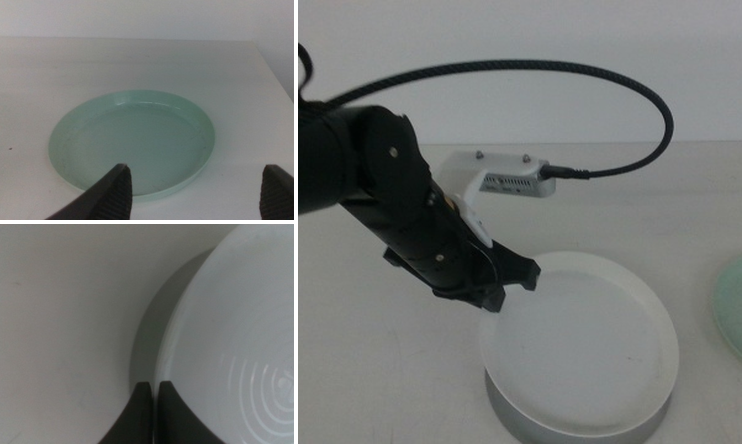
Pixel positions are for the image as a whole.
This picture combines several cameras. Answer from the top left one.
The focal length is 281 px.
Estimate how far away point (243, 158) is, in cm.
32.0
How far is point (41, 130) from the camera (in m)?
0.355
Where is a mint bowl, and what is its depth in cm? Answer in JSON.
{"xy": [134, 139], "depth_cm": 34.2}
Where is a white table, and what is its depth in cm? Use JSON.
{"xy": [245, 77], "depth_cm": 48.6}
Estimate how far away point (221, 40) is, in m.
0.626
